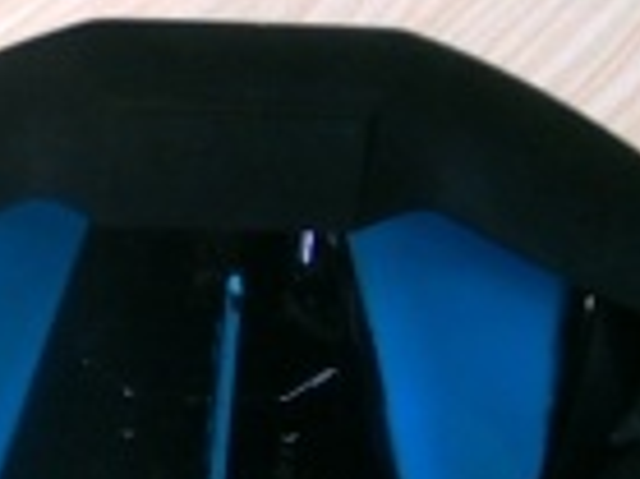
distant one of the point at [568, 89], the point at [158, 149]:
The point at [568, 89]
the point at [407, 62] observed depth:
6 cm
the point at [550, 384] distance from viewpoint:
8 cm
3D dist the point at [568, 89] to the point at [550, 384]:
32 cm
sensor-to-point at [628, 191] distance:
7 cm
